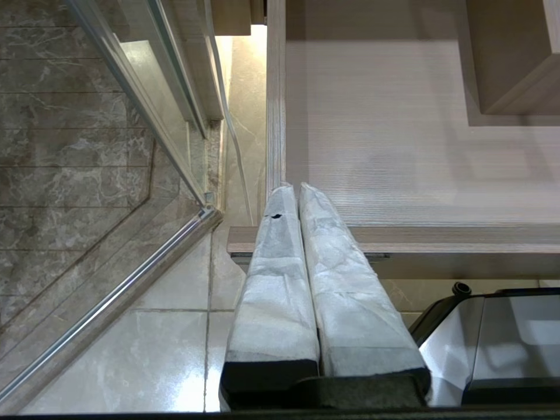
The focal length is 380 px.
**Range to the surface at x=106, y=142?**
666 millimetres.

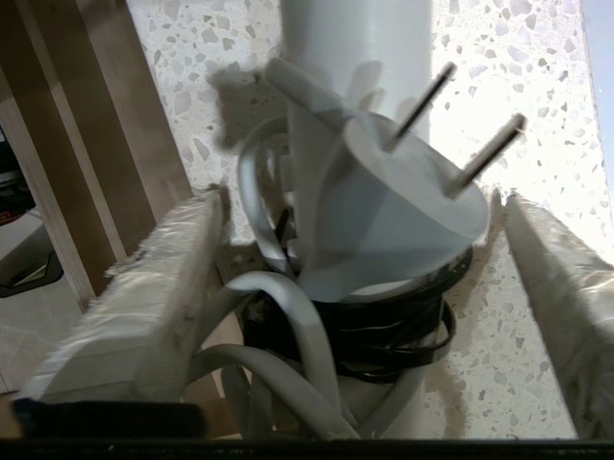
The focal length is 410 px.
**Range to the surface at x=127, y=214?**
662 millimetres.

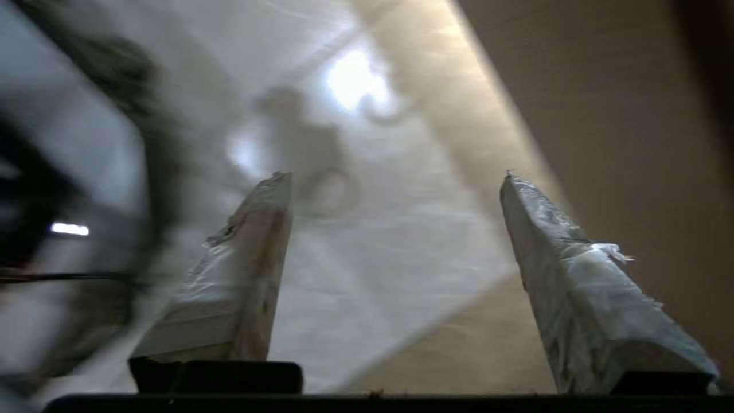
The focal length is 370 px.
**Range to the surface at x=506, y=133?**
670 millimetres.

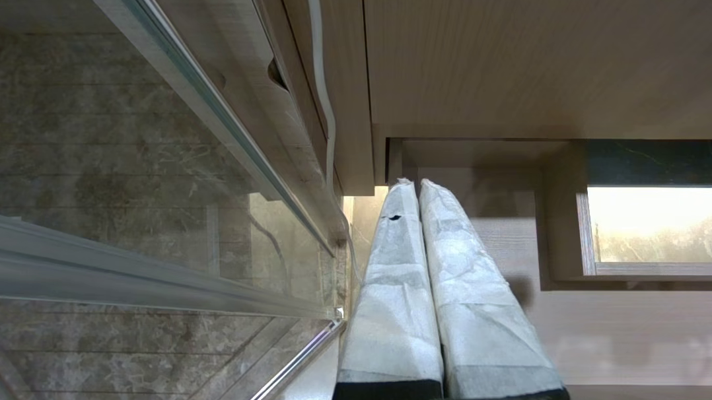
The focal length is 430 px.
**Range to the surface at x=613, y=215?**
672 millimetres.

